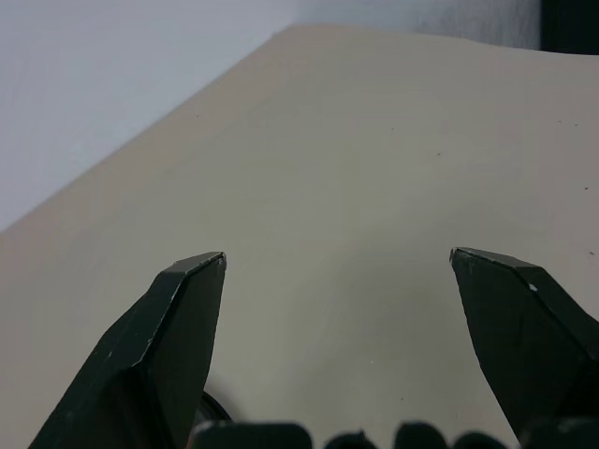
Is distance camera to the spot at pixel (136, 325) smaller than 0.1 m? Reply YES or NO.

YES

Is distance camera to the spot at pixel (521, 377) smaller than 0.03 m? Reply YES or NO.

NO

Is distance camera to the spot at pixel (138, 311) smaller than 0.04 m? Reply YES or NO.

NO

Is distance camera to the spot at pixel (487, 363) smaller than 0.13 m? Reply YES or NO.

YES

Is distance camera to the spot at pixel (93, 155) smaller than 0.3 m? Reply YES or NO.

NO

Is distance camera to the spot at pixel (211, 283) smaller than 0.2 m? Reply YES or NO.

YES

